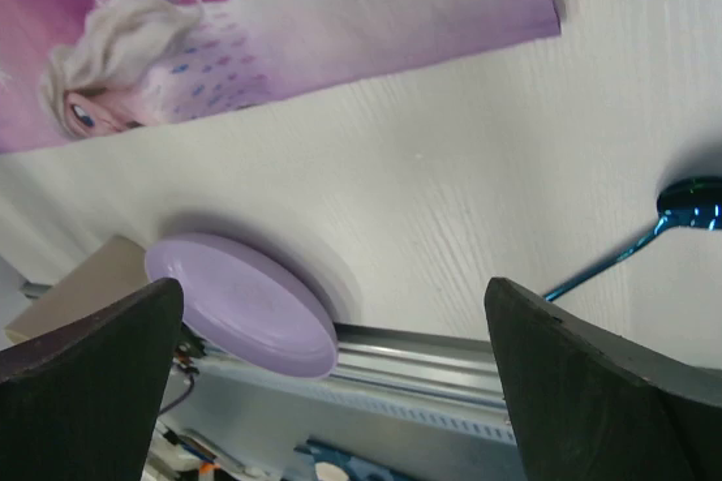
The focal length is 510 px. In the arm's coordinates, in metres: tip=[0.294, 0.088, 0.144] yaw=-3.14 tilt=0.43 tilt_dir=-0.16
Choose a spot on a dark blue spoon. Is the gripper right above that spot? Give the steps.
Dark blue spoon: at (712, 204)
Where the gripper would land: (455, 70)
Gap right in the picture ~ 0.118 m
Gap up in the picture ~ -0.023 m
Picture right, in the arm's axes = (cos(yaw), sin(yaw)) = (cos(-3.14), sin(-3.14)) = (-1.000, -0.002)
Picture up, in the arm's axes = (-sin(yaw), cos(yaw)) = (0.002, -1.000)
Move = gap right * picture right + gap up * picture up = 0.118 * (-1.000, -0.002) + (-0.023) * (0.002, -1.000) = (-0.118, 0.023) m
Target = tip + move = (0.294, 0.088) + (-0.118, 0.023) = (0.176, 0.111) m
Length of the move = sqrt((-0.118)**2 + 0.023**2) = 0.120 m
Lined up (within 0.02 m)? 0.120 >= 0.02, so no
